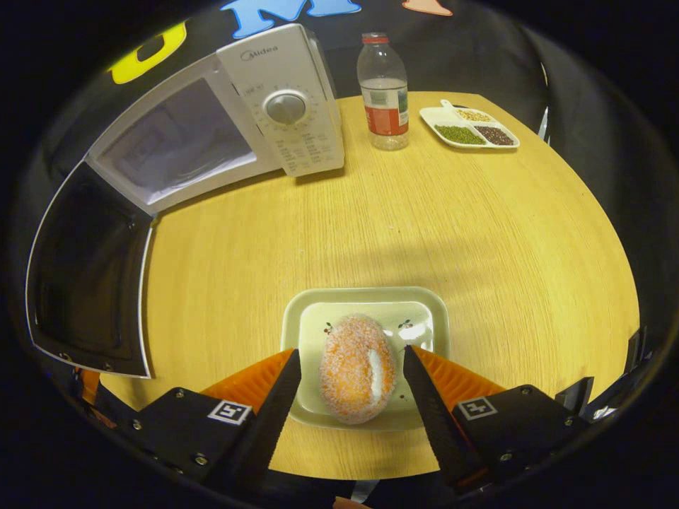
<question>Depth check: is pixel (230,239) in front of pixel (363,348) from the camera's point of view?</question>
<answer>no</answer>
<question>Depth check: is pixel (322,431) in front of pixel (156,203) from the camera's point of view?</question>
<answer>yes</answer>
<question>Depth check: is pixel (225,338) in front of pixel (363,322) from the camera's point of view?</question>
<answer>no</answer>
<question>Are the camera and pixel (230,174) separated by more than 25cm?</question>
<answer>yes</answer>
